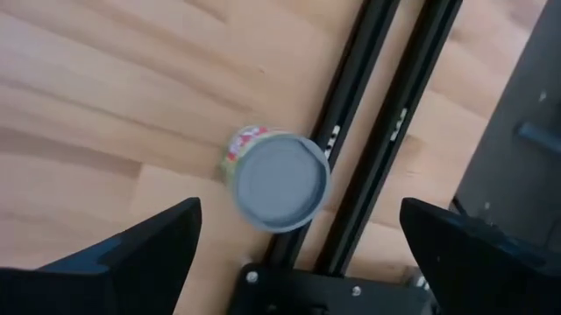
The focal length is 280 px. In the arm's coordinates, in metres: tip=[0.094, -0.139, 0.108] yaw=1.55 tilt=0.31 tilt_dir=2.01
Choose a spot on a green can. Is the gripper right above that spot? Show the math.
Green can: pixel (280, 178)
Where the gripper would land: (261, 161)
Error right in the image ≈ 0.013 m
Error up in the image ≈ -0.014 m
Image right, in the arm's axes = (cos(yaw), sin(yaw)) = (cos(1.55), sin(1.55)) = (0.021, 1.000)
Image up, in the arm's axes = (-sin(yaw), cos(yaw)) = (-1.000, 0.021)
Move = error right × image right + error up × image up = 0.013 × (0.021, 1.000) + (-0.014) × (-1.000, 0.021) = (0.014, 0.013) m
Target = tip + move = (0.094, -0.139) + (0.014, 0.013) = (0.108, -0.126) m
Length of the move = √(0.014² + 0.013²) = 0.019 m
Lined up (within 0.02 m)? 0.019 < 0.02, so yes
